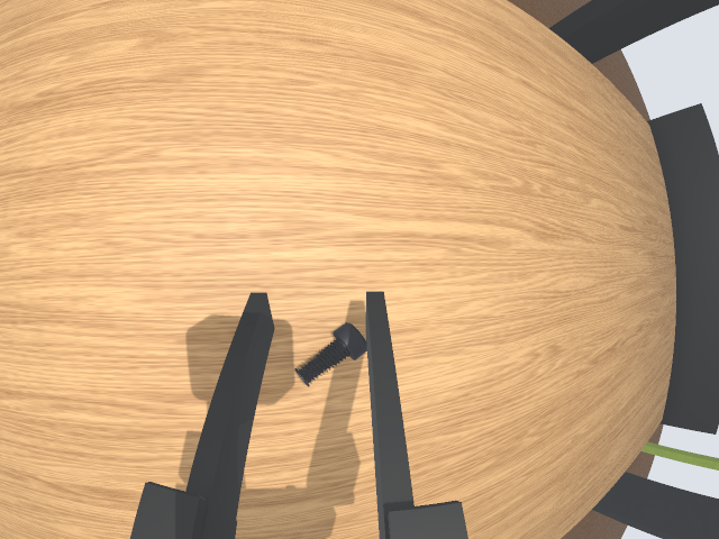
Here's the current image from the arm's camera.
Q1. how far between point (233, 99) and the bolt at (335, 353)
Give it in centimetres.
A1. 15.1 cm

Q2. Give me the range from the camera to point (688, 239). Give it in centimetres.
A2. 42.6 cm

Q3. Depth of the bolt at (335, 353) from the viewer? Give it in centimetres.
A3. 14.8 cm

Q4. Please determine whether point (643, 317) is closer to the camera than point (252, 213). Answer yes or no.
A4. no

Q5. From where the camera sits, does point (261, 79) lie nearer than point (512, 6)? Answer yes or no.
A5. yes

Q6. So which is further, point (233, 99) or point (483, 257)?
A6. point (483, 257)

